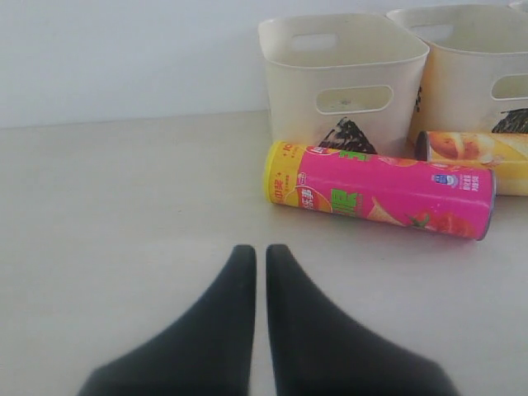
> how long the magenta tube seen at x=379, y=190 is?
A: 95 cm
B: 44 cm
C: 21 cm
C
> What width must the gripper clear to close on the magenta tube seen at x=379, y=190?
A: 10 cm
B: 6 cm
B
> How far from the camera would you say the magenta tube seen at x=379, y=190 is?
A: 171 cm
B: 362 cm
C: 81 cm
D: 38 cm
D
